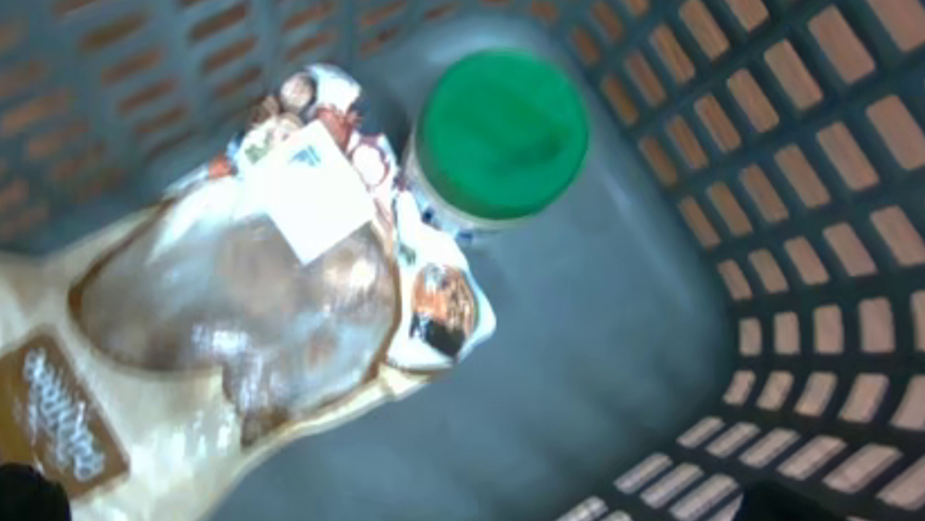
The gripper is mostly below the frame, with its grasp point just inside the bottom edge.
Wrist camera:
- L/R of the green round lid w.r.t. gripper: right
- the green round lid depth value (metres): 0.283
